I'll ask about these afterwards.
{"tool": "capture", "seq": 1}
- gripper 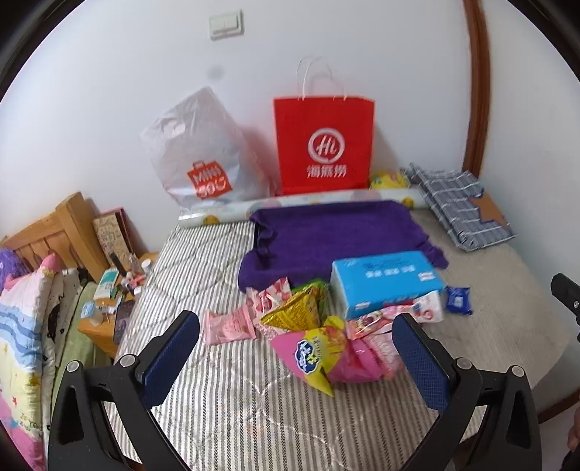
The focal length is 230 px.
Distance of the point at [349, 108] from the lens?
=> 43.9 cm
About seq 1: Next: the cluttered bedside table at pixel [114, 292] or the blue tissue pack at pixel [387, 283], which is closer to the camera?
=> the blue tissue pack
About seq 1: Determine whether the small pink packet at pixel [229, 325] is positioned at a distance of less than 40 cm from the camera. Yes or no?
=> yes
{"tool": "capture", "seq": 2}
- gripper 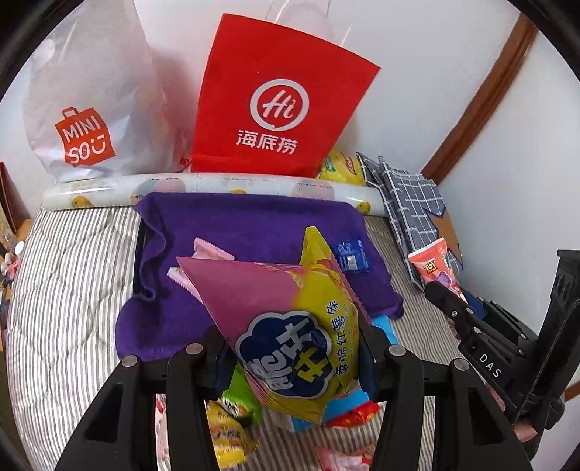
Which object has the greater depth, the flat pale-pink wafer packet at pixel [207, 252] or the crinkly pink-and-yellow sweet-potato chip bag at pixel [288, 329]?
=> the flat pale-pink wafer packet
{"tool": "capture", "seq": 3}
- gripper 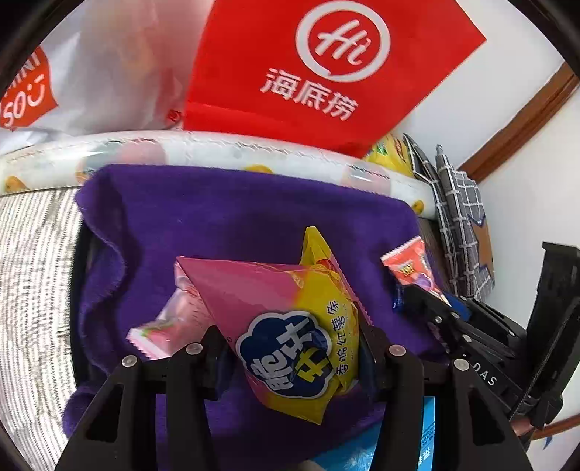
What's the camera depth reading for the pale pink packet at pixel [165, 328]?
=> 10.1 cm
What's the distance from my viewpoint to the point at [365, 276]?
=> 21.8 cm
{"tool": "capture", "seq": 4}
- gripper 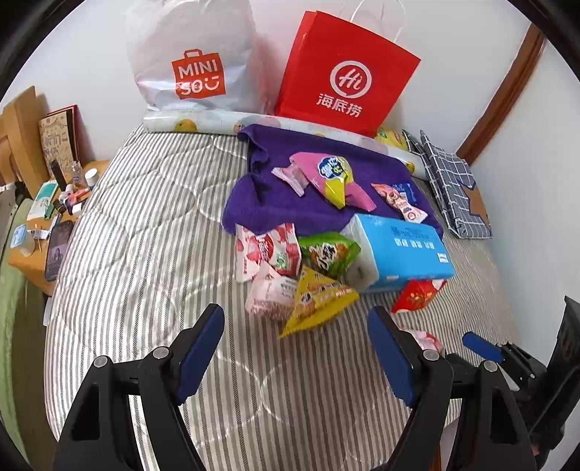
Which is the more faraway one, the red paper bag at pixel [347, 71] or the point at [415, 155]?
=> the point at [415, 155]
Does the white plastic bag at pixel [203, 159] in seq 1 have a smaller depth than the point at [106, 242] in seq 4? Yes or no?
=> no
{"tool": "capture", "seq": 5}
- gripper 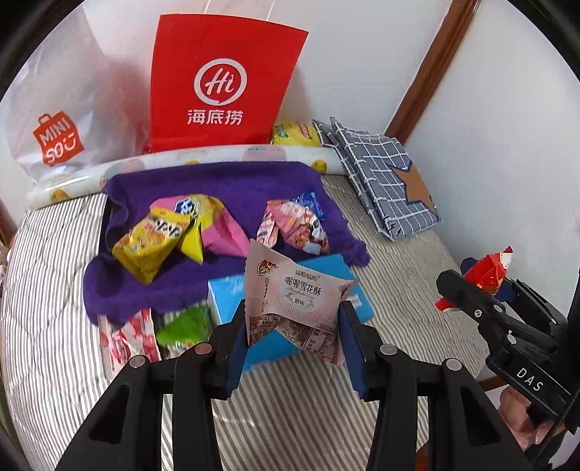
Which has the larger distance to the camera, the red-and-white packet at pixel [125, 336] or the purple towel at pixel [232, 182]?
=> the purple towel
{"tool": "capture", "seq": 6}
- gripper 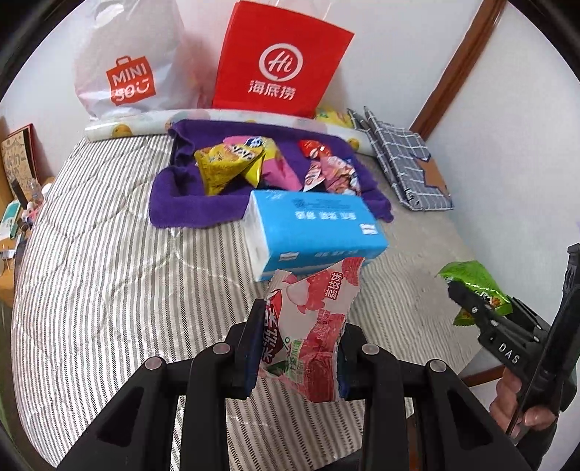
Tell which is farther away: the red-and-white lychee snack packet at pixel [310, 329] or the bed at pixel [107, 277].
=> the bed
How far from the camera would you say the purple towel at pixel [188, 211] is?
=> 23.5 cm
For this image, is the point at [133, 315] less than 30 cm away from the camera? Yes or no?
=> yes
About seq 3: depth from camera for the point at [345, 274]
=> 20.8 cm
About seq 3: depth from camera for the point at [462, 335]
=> 10.2 cm
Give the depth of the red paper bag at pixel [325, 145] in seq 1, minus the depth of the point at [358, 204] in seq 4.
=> 18.3 cm
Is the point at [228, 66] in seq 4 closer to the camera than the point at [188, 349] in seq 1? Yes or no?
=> no
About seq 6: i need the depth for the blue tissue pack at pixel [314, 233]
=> 22.7 cm
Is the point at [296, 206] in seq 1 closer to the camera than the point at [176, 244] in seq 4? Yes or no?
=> no
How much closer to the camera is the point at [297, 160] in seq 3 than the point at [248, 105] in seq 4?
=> 17.5 cm
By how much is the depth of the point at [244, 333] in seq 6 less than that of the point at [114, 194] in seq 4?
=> 16.0 cm
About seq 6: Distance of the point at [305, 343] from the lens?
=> 8.9 cm
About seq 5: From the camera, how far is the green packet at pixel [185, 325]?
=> 16.8 cm
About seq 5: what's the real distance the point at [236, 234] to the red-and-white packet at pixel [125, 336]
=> 17.2 cm
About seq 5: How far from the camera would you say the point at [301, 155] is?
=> 41.8 cm
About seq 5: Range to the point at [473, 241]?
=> 48.7 cm
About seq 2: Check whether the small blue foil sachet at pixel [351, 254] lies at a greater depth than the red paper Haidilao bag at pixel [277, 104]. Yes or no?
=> yes
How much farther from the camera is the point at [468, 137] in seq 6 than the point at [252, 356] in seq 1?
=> 24.7 cm
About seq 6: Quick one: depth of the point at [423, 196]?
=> 46.0 cm
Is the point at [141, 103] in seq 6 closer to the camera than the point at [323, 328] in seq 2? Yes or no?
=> no
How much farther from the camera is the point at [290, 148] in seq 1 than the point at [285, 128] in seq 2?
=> 18.4 cm
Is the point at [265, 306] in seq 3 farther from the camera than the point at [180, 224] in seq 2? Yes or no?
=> no
